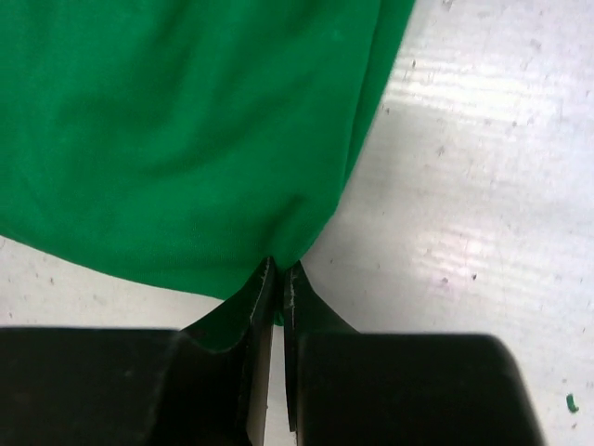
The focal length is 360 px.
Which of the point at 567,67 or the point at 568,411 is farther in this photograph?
the point at 568,411

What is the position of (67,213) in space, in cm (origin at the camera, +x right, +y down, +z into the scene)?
(-10.3, -0.7, 16.2)

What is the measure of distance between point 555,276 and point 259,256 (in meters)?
0.112

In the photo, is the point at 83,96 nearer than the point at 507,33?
No

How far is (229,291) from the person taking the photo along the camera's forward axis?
159 mm

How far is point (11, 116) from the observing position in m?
0.159

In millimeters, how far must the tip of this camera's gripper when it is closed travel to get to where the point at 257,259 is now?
11

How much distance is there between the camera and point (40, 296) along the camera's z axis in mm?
196

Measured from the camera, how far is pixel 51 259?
18.7cm

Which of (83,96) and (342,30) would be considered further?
(83,96)

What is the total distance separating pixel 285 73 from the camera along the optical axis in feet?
0.414

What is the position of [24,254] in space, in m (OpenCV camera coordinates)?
(-0.145, 0.014, 0.191)

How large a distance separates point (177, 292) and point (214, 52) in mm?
107

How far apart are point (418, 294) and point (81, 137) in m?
0.153

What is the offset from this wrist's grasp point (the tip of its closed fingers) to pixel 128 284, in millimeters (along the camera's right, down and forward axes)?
(-77, 11, 30)

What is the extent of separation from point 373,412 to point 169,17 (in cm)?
14.5

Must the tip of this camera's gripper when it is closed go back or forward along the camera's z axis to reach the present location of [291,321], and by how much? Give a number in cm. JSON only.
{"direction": "back", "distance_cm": 6.1}

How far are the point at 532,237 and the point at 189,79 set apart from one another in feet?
0.454

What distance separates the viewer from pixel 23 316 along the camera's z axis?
0.203 meters

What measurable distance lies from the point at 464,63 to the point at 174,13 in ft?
0.340

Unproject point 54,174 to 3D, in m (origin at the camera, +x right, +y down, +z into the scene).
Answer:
(-0.107, -0.024, 0.158)

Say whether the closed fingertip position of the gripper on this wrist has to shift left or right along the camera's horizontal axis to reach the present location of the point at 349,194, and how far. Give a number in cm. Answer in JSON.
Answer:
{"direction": "right", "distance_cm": 2.7}

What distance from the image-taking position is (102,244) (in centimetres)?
16.2

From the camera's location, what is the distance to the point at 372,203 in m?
0.141

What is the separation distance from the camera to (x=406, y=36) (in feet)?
0.408
